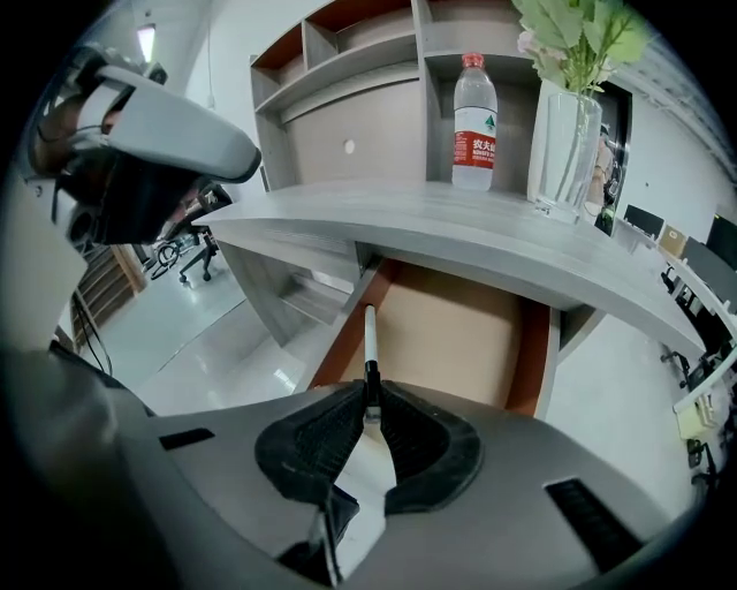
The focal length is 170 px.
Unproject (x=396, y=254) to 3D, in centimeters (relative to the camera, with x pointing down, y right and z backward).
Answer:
(-4.0, 2.5, -16.5)

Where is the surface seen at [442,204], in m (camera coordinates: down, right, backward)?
(-0.074, 0.058, -0.126)

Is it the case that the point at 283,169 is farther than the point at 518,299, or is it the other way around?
the point at 283,169

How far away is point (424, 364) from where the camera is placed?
0.566ft

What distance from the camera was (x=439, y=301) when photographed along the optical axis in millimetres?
201

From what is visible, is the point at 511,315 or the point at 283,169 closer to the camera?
the point at 511,315

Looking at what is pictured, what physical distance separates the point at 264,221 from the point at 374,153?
48.4cm

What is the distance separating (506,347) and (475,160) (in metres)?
0.251

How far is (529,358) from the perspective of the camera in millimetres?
121

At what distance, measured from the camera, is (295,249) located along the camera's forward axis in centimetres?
21.2

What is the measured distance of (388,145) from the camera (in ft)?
1.338

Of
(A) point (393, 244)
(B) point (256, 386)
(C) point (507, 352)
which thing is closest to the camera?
(A) point (393, 244)

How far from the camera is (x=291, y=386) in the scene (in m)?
0.724

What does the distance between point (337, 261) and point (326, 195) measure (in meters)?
0.101

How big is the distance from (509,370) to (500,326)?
48 millimetres

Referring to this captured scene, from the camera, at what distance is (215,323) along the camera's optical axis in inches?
25.28

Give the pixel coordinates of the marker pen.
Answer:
(370,340)

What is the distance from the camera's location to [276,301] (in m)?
0.753

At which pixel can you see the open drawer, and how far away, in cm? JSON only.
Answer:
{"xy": [461, 335], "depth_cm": 17.5}
